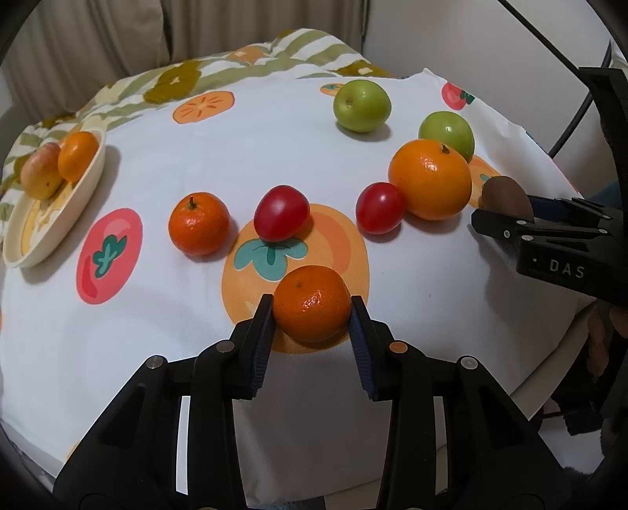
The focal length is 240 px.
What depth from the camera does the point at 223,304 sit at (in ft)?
0.414

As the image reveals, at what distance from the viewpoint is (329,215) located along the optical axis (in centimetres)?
16.2

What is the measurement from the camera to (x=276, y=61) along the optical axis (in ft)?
2.107

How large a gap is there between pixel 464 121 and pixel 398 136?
0.073 meters

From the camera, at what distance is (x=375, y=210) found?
137mm

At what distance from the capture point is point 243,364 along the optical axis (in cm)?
7.0

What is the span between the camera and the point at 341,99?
19.0cm

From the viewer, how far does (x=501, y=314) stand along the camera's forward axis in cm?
12.5

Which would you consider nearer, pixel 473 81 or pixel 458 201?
pixel 458 201

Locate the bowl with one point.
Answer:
(84,184)

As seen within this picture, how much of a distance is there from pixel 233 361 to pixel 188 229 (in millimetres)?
82

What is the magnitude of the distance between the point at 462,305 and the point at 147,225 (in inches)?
8.98

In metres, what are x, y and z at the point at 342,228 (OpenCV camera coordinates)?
(0.019, -0.008, 0.157)

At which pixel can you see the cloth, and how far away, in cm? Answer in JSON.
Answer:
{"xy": [196, 137], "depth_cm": 20.7}

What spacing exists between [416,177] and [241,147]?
0.487 ft

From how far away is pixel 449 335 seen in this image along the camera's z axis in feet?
0.393

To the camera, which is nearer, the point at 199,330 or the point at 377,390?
the point at 377,390

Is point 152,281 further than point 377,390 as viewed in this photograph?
Yes

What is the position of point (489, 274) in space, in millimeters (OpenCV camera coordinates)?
(130, 26, 141)
